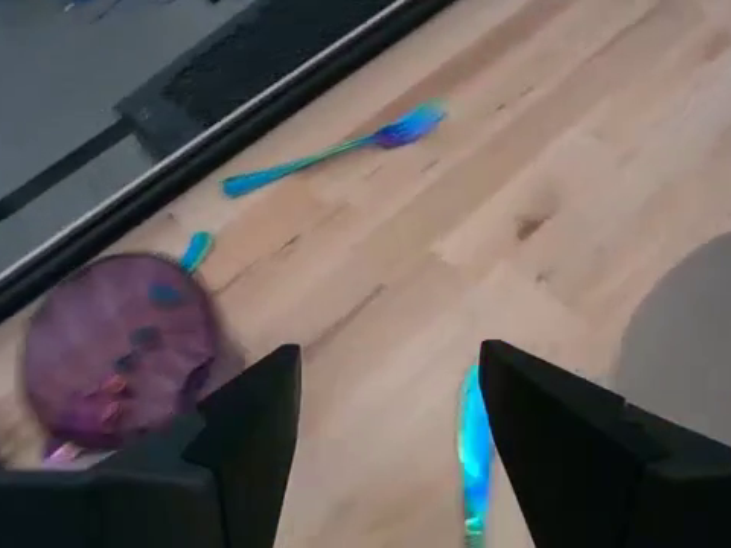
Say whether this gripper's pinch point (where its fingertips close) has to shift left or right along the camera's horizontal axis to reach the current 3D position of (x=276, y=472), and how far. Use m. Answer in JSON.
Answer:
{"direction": "left", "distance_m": 0.021}

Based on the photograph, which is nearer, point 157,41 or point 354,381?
point 354,381

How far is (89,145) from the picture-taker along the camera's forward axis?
4.922ft

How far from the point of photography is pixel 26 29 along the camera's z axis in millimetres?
1725

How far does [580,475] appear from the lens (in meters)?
0.069

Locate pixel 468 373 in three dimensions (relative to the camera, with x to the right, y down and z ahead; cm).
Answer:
(7.4, 7.2, 35.9)

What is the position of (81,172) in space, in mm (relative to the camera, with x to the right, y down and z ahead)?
(-860, -306, 1453)

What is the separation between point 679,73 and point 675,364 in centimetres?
27.9

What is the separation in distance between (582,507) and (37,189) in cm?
172.8

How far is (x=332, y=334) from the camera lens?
375 mm

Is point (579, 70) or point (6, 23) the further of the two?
point (6, 23)

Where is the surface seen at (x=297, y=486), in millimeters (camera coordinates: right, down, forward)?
(-47, 145, 333)

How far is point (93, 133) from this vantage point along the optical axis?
5.024ft

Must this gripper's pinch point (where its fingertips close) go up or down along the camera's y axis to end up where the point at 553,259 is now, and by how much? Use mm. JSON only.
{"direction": "up", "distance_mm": 31}

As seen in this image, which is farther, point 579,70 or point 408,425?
point 579,70

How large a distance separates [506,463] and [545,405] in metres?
0.022

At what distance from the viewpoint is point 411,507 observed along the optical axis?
1.069 feet

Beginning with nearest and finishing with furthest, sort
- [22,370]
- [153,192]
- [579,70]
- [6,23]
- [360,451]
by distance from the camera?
[22,370], [360,451], [153,192], [579,70], [6,23]

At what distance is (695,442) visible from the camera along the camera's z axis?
6.3 centimetres

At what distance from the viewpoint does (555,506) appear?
3.00 inches

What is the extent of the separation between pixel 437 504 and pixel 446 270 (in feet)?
0.558

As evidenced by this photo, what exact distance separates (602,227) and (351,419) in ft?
0.823

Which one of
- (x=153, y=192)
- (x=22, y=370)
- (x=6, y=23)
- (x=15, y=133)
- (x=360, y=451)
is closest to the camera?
(x=22, y=370)

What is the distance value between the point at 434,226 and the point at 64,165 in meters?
1.472

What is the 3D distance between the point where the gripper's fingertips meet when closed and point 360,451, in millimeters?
253

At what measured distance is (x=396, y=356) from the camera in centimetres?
36.6

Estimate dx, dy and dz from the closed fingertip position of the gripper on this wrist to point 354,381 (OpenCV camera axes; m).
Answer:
(-0.015, 0.058, 0.251)
